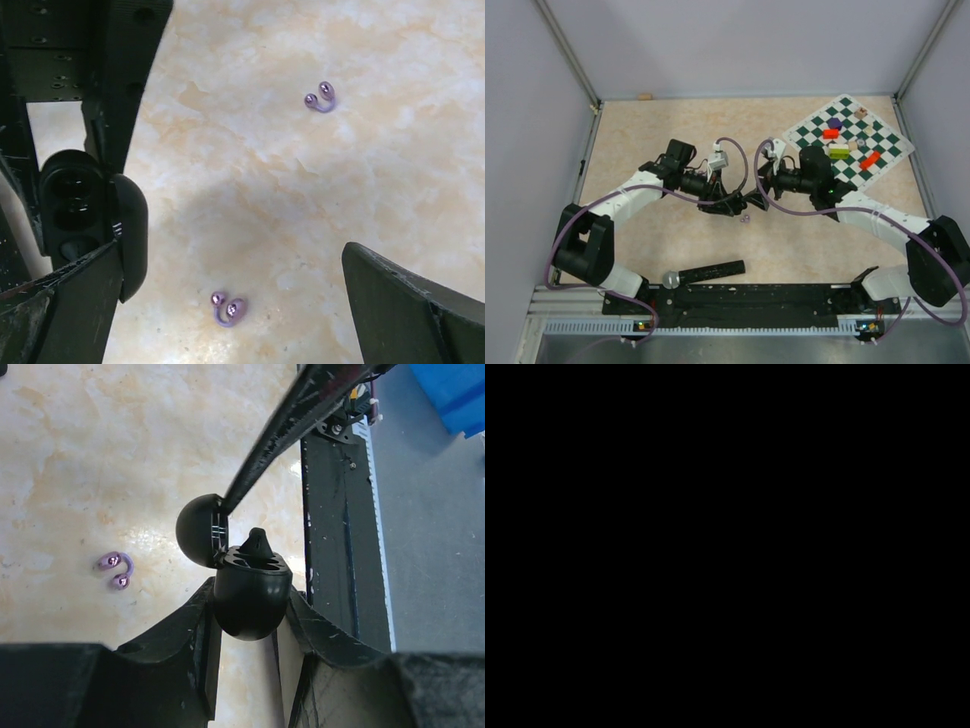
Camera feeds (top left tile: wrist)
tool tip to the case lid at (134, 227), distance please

4.9 cm from the fingertips.

